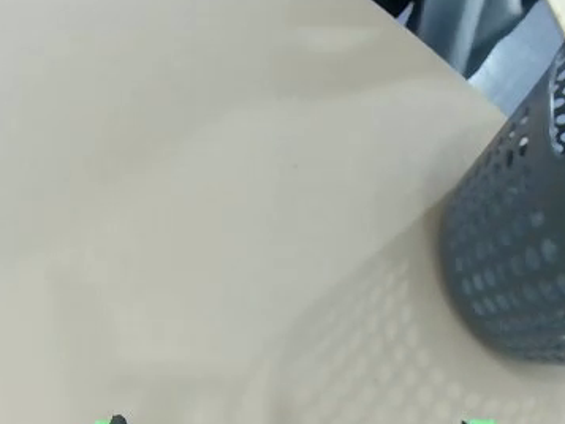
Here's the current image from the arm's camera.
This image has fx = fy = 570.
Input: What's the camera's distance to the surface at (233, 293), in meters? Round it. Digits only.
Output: 0.44
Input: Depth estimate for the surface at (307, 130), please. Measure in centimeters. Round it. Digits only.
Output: 50
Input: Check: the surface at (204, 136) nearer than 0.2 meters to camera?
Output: No.
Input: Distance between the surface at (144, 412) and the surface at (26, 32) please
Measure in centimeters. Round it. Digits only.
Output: 35
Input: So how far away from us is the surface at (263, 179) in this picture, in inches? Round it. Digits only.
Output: 19
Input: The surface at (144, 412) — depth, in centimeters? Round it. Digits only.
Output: 40
